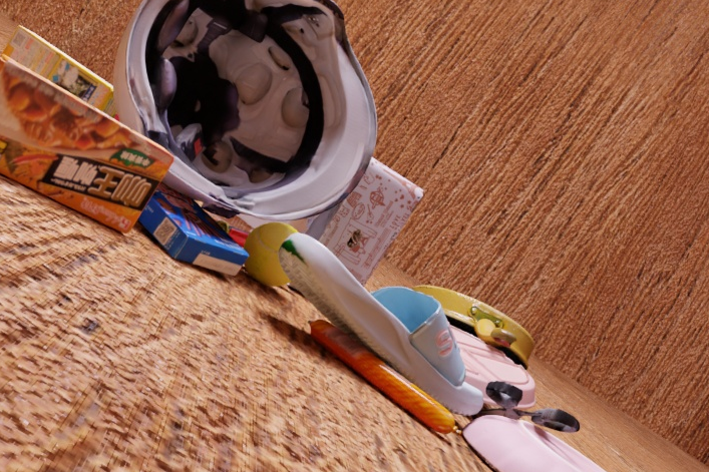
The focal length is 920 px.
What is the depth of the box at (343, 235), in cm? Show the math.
Edge pixels: (210, 213), (376, 266)
True size ≈ 21.2 cm
Apparent size = sqrt((376 - 210)^2 + (266 - 213)^2) = 174 px
Distance from the camera = focal length * true size / apparent size = 920 * 21.2 / 174 = 112.1 cm
